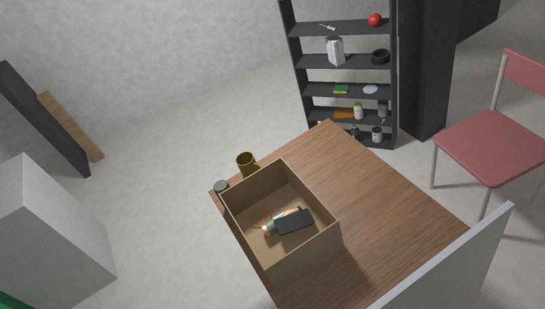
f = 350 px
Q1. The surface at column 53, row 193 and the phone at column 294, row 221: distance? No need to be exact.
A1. Approx. 1.7 metres

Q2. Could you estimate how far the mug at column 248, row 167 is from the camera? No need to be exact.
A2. Approx. 1.6 metres

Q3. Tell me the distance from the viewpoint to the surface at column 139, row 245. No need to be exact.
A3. Approx. 2.6 metres

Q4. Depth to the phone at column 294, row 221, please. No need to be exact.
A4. Approx. 1.4 metres

